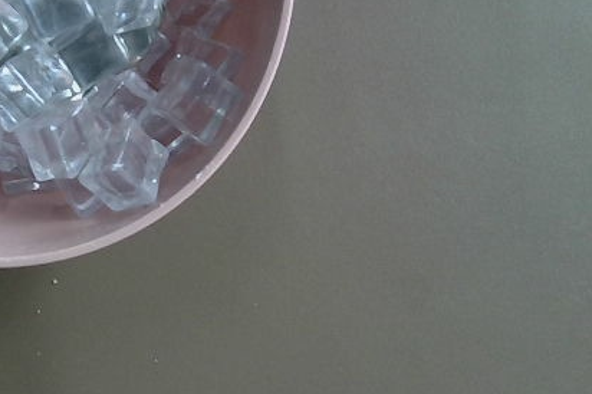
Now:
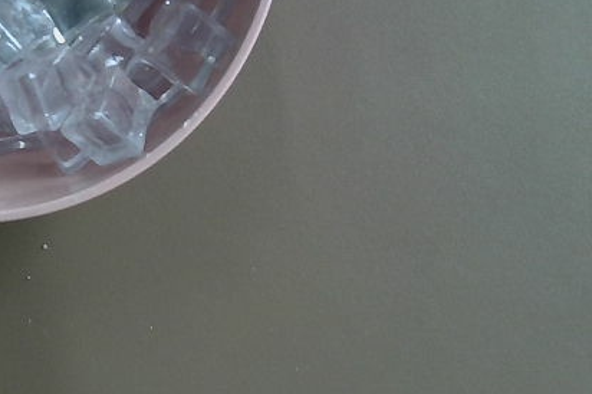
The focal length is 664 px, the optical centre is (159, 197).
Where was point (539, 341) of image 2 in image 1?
[528, 376]
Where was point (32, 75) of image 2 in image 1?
[53, 127]
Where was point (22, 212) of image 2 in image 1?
[42, 257]
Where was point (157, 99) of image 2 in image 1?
[167, 147]
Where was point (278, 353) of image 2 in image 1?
[278, 386]
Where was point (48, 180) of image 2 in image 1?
[63, 223]
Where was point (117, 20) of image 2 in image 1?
[131, 74]
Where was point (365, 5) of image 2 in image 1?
[363, 54]
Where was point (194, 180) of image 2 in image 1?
[199, 219]
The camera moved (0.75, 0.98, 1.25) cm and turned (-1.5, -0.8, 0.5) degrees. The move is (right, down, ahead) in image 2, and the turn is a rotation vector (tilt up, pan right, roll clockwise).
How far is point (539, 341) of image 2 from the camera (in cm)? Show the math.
In image 1: (528, 376)
Lens distortion: small
Corrected for the turn = (528, 376) rotated by (1.5, 0.8, -0.5) degrees = (539, 356)
Disparity in y = 356 - 341 = 15 px
Pixels from centre = 356 - 197 = 159 px
Depth = (focal length * move down - pixels from centre * move ahead) / disparity = (664 * 0.98 - 159 * 1.25) / 15 = (650.72 - 198.75) / 15 = 451.97 / 15 = 30.1 cm
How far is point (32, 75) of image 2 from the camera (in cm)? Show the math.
In image 1: (53, 127)
Lens distortion: small
Corrected for the turn = (53, 127) rotated by (1.5, 0.8, -0.5) degrees = (61, 110)
Disparity in y = 110 - 75 = 35 px
Pixels from centre = 110 - 197 = -87 px
Depth = (focal length * move down - pixels from centre * move ahead) / disparity = (664 * 0.98 - (-87) * 1.25) / 35 = (650.72 - (-108.75)) / 35 = 759.47 / 35 = 21.7 cm
